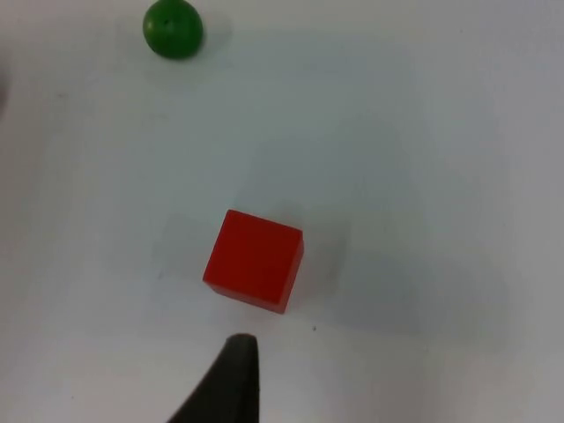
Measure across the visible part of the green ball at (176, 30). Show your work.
Actual size ≈ 4.6 cm
Edge pixels: (143, 30), (204, 30)
Size in pixels = 204 − 143 = 61 px
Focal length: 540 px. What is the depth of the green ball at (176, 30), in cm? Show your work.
Distance = focal length × actual size ÷ size in pixels = 540 × 4.6 ÷ 61 = 40.7 cm
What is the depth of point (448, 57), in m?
0.42
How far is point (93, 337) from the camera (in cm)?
36.7
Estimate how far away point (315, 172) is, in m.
0.40
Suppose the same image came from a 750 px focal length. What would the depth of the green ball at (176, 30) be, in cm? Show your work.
Distance = focal length × actual size ÷ size in pixels = 750 × 4.6 ÷ 61 = 56.6 cm
